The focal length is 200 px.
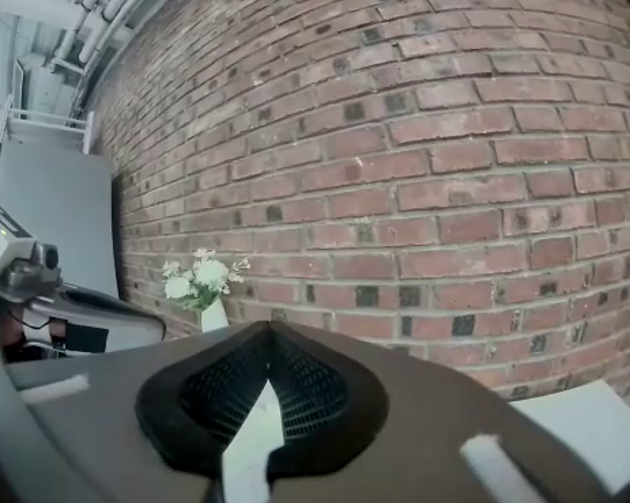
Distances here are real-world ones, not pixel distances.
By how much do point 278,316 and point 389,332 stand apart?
23.6 centimetres

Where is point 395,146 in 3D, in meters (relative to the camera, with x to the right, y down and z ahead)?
(0.149, -0.181, 0.337)

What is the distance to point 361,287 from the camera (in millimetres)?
394

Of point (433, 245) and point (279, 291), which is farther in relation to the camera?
point (279, 291)

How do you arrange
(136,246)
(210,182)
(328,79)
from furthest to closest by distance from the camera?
1. (136,246)
2. (210,182)
3. (328,79)

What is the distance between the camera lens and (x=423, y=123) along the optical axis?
12.35 inches

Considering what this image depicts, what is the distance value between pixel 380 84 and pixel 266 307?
52.9 centimetres

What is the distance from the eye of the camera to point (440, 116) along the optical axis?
30.2 centimetres

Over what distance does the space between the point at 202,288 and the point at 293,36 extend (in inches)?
25.43

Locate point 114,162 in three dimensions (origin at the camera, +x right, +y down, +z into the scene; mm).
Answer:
(-1004, -442, 676)

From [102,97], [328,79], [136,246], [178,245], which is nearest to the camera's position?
[328,79]

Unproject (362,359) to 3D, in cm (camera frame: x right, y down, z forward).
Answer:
(1.9, 4.0, 7.5)

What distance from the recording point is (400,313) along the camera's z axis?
0.377 meters

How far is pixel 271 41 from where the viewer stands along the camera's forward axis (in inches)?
14.20

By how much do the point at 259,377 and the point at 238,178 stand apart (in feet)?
1.473

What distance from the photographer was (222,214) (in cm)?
47.4

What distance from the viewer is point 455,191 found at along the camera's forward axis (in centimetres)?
31.9

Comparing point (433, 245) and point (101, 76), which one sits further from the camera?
point (101, 76)

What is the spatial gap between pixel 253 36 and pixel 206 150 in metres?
0.362

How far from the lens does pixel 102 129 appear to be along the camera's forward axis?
0.732 metres

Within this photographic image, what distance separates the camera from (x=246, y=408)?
0.272 feet

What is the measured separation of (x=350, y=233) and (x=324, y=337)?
12.11 inches

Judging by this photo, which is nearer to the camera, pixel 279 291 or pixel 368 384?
pixel 368 384
